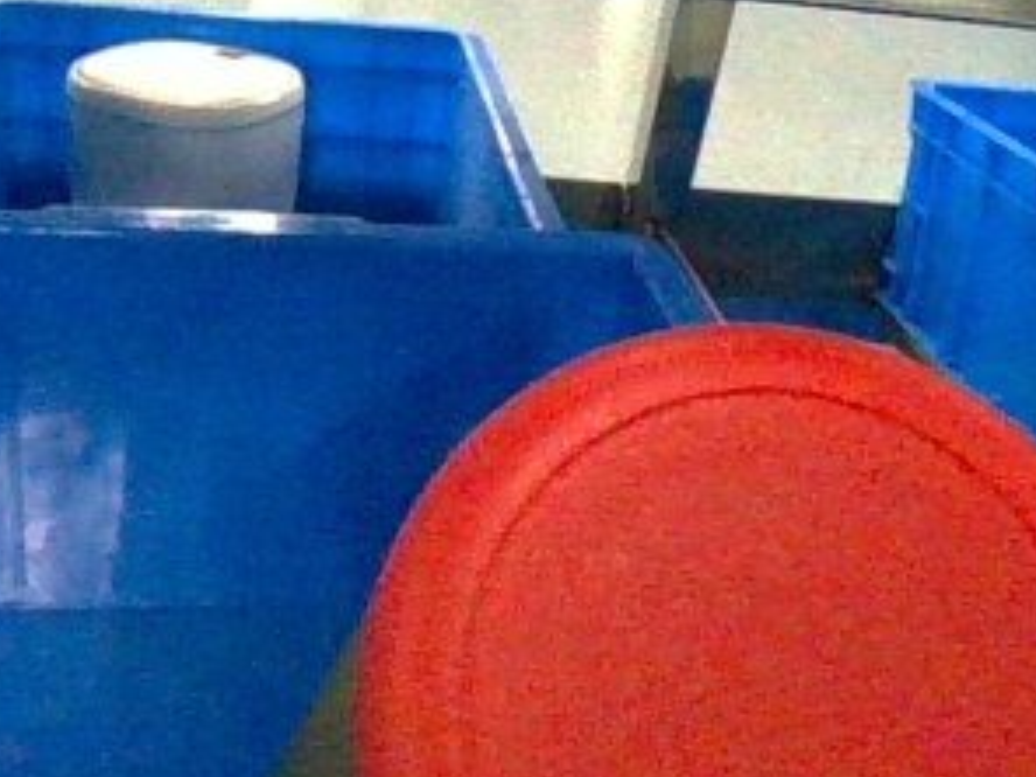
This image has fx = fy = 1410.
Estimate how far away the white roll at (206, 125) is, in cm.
83.6
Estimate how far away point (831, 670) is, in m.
0.064
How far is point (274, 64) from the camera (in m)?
0.906
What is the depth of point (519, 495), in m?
0.068
